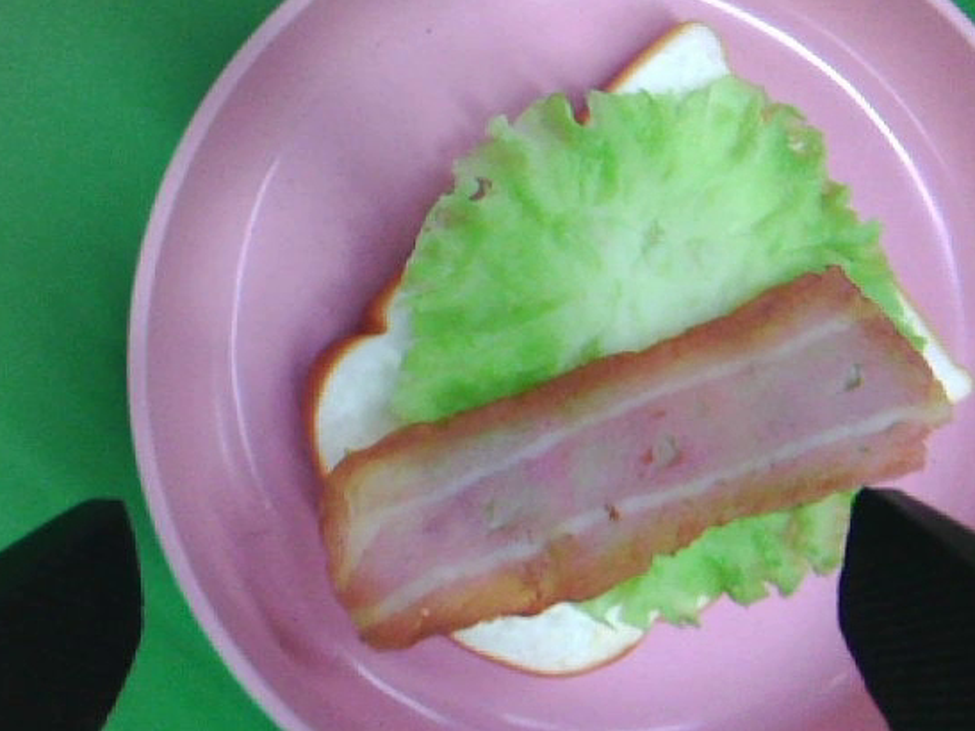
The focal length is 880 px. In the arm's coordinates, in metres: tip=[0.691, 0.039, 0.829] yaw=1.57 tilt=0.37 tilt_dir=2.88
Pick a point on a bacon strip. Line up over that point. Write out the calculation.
Bacon strip: pixel (519, 505)
Where the gripper would land: (452, 475)
Offset right in the picture ~ 0.014 m
Offset up in the picture ~ -0.006 m
Picture right, in the arm's axes = (cos(yaw), sin(yaw)) = (cos(1.57), sin(1.57)) = (0.001, 1.000)
Picture up, in the arm's axes = (-sin(yaw), cos(yaw)) = (-1.000, 0.001)
Move = offset right * picture right + offset up * picture up = 0.014 * (0.001, 1.000) + (-0.006) * (-1.000, 0.001) = (0.006, 0.014) m
Target = tip + move = (0.691, 0.039) + (0.006, 0.014) = (0.697, 0.053) m
Length of the move = sqrt(0.006**2 + 0.014**2) = 0.015 m
Lined up before moving (within 0.02 m)? 0.015 < 0.02, so yes
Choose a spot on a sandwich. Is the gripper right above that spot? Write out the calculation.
Sandwich: pixel (630, 377)
Where the gripper would land: (452, 475)
Offset right in the picture ~ 0.038 m
Offset up in the picture ~ 0.021 m
Picture right, in the arm's axes = (cos(yaw), sin(yaw)) = (cos(1.57), sin(1.57)) = (0.001, 1.000)
Picture up, in the arm's axes = (-sin(yaw), cos(yaw)) = (-1.000, 0.001)
Move = offset right * picture right + offset up * picture up = 0.038 * (0.001, 1.000) + 0.021 * (-1.000, 0.001) = (-0.021, 0.038) m
Target = tip + move = (0.691, 0.039) + (-0.021, 0.038) = (0.670, 0.077) m
Length of the move = sqrt((-0.021)**2 + 0.038**2) = 0.043 m
Lined up (within 0.02 m)? 0.043 >= 0.02, so no
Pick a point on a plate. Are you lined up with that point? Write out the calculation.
Plate: pixel (309, 168)
Where the gripper would land: (452, 475)
Offset right in the picture ~ -0.032 m
Offset up in the picture ~ 0.066 m
Picture right, in the arm's axes = (cos(yaw), sin(yaw)) = (cos(1.57), sin(1.57)) = (0.001, 1.000)
Picture up, in the arm's axes = (-sin(yaw), cos(yaw)) = (-1.000, 0.001)
Move = offset right * picture right + offset up * picture up = -0.032 * (0.001, 1.000) + 0.066 * (-1.000, 0.001) = (-0.066, -0.032) m
Target = tip + move = (0.691, 0.039) + (-0.066, -0.032) = (0.625, 0.007) m
Length of the move = sqrt((-0.066)**2 + (-0.032)**2) = 0.073 m
Lined up (within 0.02 m)? 0.073 >= 0.02, so no
